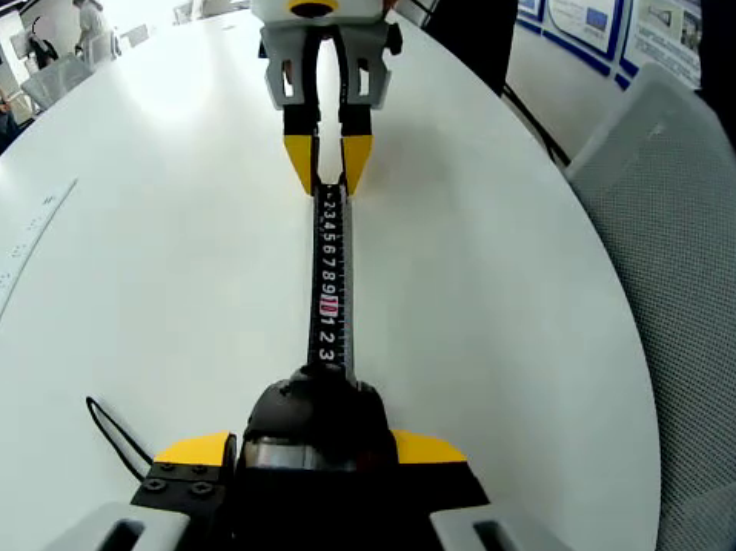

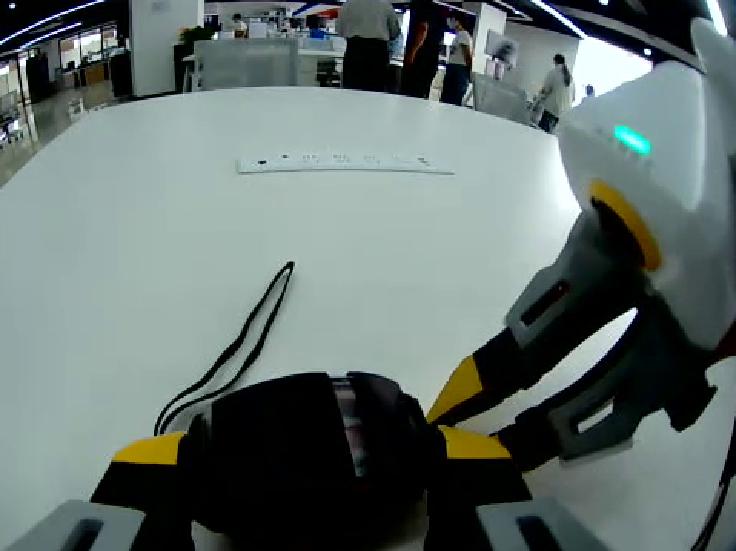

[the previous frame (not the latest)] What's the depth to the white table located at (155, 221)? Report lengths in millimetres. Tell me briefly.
Roughly 231 millimeters.
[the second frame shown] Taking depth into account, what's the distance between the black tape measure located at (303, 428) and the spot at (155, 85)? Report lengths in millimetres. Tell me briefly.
It comes to 5291 millimeters.
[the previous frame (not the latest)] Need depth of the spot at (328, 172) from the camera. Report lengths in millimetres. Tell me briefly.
Somewhere near 269 millimeters.
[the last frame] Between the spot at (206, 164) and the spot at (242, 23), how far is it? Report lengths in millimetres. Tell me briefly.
5322 millimeters
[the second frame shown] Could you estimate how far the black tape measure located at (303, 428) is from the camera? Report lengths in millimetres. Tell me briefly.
Approximately 76 millimeters.
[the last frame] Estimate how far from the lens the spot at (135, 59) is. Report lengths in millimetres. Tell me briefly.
About 2951 millimeters.
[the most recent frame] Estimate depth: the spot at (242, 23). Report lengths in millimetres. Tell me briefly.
Close to 3650 millimeters.
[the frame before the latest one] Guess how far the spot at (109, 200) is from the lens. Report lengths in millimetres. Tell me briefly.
Maybe 249 millimeters.
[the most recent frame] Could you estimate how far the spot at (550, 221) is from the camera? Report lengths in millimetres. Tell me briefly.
It's about 409 millimeters away.
